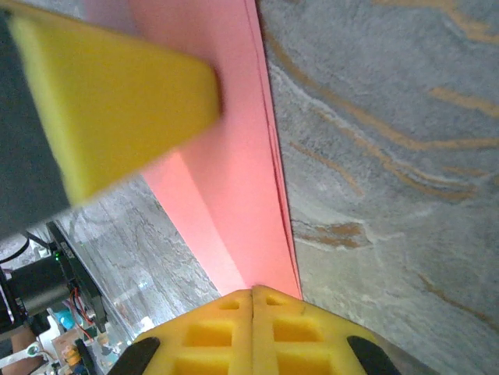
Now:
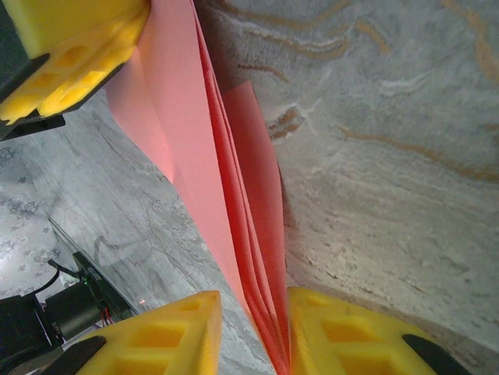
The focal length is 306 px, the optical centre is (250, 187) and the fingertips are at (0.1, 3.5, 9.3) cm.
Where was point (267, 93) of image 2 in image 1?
[324, 191]
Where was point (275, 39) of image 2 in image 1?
[356, 138]
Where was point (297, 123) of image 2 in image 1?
[358, 242]
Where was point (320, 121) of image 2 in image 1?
[393, 256]
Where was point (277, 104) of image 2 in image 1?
[336, 210]
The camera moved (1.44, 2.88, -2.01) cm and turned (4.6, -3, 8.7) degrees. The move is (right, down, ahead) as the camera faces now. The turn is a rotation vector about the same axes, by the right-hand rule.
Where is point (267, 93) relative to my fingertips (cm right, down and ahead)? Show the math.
In image 1: (324, 191)
Lens distortion: small
Corrected for the turn = (324, 191) rotated by (-4.6, 3, -8.7) degrees = (343, 203)
Disparity in y = 203 − 93 = 110 px
Pixels from centre = 203 − 187 = 16 px
Depth = (focal length × move down − pixels from centre × move ahead) / disparity = (306 × 2.88 − 16 × (-2.01)) / 110 = (881.28 − (-32.16)) / 110 = 913.44 / 110 = 8.3 cm
Right of the camera = (x − centre x) × depth / focal length = (267 − 250) × 8.3 / 306 = 0.5 cm
Down from the camera = (y − centre y) × depth / focal length = (93 − 187) × 8.3 / 306 = -2.5 cm
From the fingertips = (right, down, depth) − fingertips = (0.5, -2.5, 8.3) − (0.1, 3.5, 9.3) = (0.4, -6.0, -1.0) cm
Is that point where the fingertips would close? no
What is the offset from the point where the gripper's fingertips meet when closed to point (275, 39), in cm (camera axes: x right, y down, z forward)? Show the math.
In image 1: (356, 138)
Lens distortion: small
Corrected for the turn = (356, 138) rotated by (-4.6, 3, -8.7) degrees = (366, 145)
Disparity in y = 145 − 39 = 106 px
Pixels from centre = 145 − 187 = -42 px
Depth = (focal length × move down − pixels from centre × move ahead) / disparity = (306 × 2.88 − (-42) × (-2.01)) / 106 = (881.28 − 84.42) / 106 = 796.86 / 106 = 7.5 cm
Right of the camera = (x − centre x) × depth / focal length = (275 − 250) × 7.5 / 306 = 0.6 cm
Down from the camera = (y − centre y) × depth / focal length = (39 − 187) × 7.5 / 306 = -3.6 cm
From the fingertips = (right, down, depth) − fingertips = (0.6, -3.6, 7.5) − (0.1, 3.5, 9.3) = (0.5, -7.1, -1.8) cm
Is that point where the fingertips would close? no
